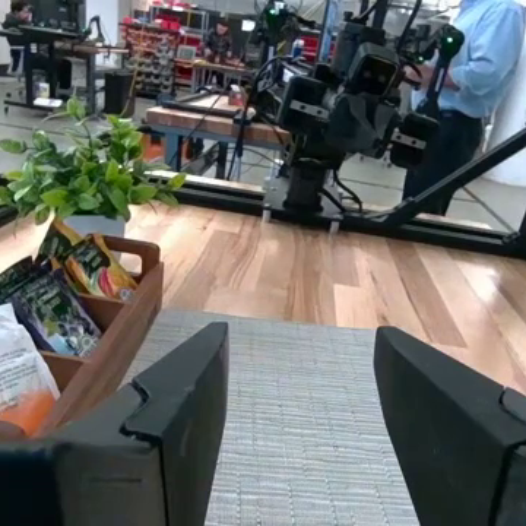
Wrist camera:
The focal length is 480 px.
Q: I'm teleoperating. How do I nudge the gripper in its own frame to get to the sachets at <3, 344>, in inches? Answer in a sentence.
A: The TCP reaches the sachets at <3, 344> after a tool-frame translation of 6.2 inches to the left, 2.9 inches down and 5.2 inches forward.
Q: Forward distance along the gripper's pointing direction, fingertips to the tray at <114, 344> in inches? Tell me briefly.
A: About 7.5 inches.
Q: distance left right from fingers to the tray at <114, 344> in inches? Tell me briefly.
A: 4.6 inches to the left or so.
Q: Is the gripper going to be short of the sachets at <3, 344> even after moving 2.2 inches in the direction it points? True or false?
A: True.
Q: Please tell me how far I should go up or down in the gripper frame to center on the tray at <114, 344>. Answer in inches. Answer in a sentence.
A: The up/down offset of the tray at <114, 344> from the tool axis, in the gripper's own frame, is 4.1 inches down.
